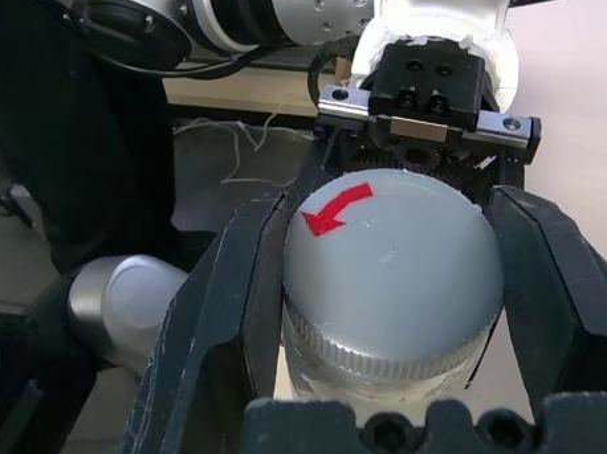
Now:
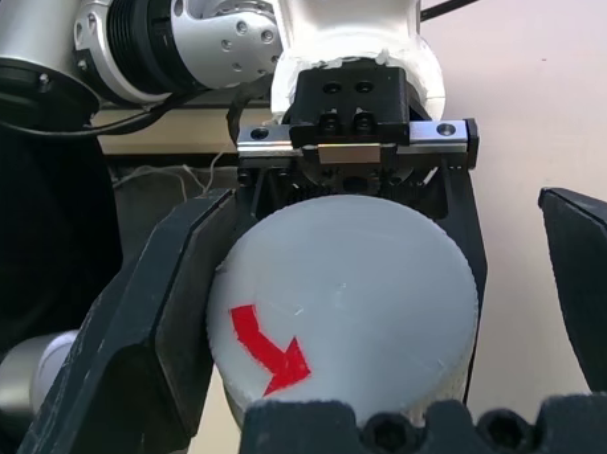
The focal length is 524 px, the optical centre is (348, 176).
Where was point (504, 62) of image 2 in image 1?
[575, 55]
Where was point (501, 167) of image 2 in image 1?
[560, 157]
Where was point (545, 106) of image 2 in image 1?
out of view
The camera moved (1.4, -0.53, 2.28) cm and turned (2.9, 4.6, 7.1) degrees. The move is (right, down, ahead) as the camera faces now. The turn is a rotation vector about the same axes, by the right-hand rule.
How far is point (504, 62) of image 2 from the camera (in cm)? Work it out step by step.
In image 1: (575, 55)
Lens distortion: small
Without the rotation = (575, 55) rotated by (-2.9, -4.6, -7.1) degrees = (510, 62)
Shift in x = 510 - 504 = 6 px, too small to triangulate
Estimated depth ≈ 49.1 cm
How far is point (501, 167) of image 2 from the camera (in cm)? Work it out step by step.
In image 1: (560, 157)
Lens distortion: small
Without the rotation = (560, 157) rotated by (-2.9, -4.6, -7.1) degrees = (510, 161)
Shift in x = 510 - 501 = 9 px, too small to triangulate
Estimated depth ≈ 38.6 cm
